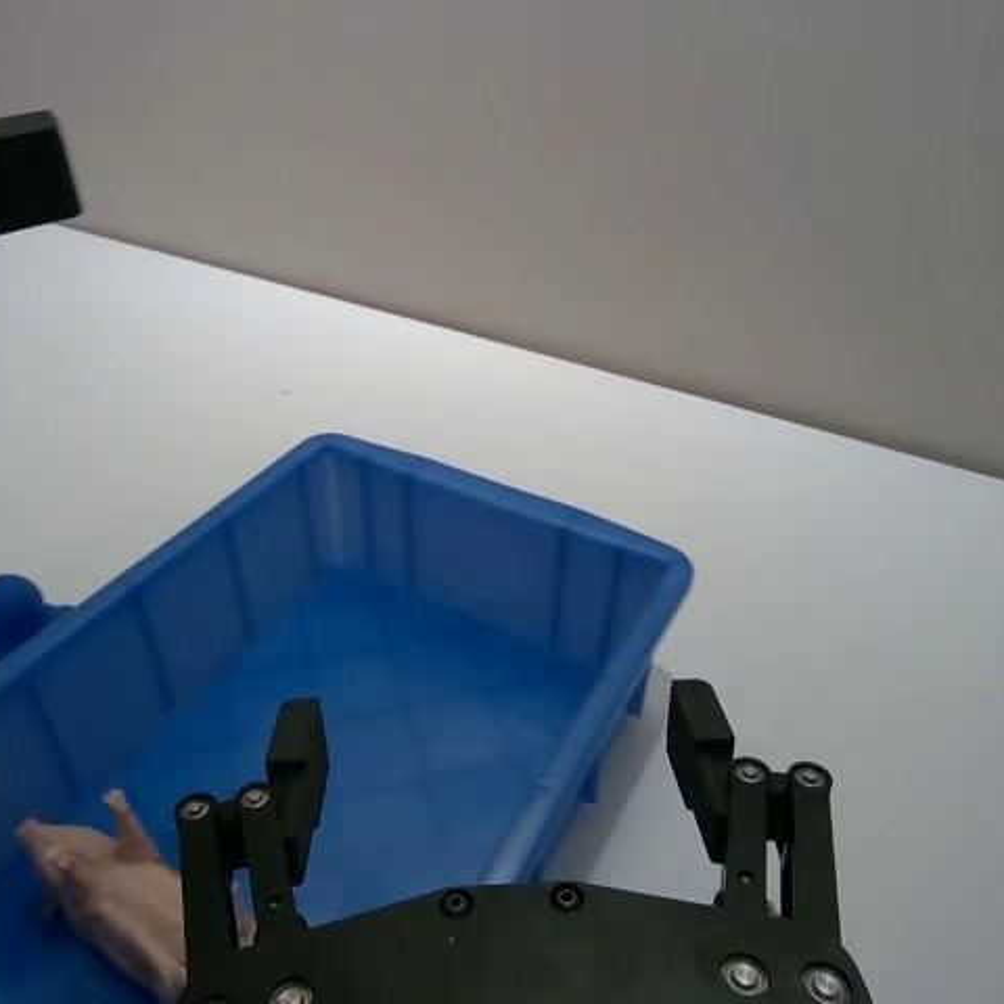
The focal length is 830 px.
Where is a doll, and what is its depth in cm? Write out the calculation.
Pixel: (124, 890)
Opposite edges: (74, 929), (165, 866)
Size in pixels = sqrt((165 - 74)^2 + (929 - 866)^2) = 111 px
Physical size: about 3.2 cm
Distance from the camera = focal length * physical size / size in pixels = 830 * 3.2 / 111 = 23.9 cm
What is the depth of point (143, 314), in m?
0.619
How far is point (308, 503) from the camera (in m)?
0.369
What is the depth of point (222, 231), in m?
0.691
